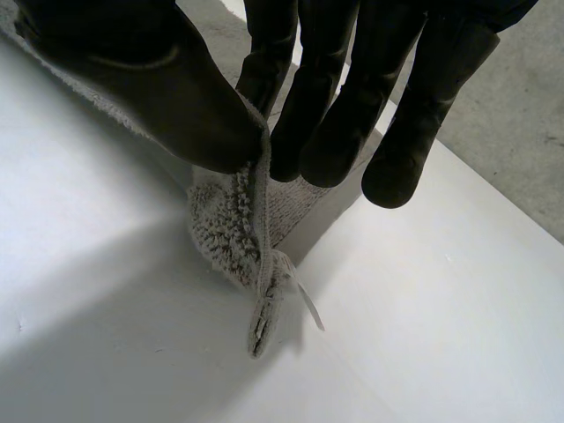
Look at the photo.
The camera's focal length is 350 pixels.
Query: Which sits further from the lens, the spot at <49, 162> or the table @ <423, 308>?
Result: The table @ <423, 308>
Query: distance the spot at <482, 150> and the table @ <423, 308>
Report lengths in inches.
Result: 18.1 inches
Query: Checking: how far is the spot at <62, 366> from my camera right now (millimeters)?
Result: 118 millimeters
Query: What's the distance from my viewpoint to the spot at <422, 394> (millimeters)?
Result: 191 millimeters
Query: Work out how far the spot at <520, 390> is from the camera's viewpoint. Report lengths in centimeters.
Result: 23.8 centimeters
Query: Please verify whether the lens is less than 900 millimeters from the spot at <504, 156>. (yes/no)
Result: Yes
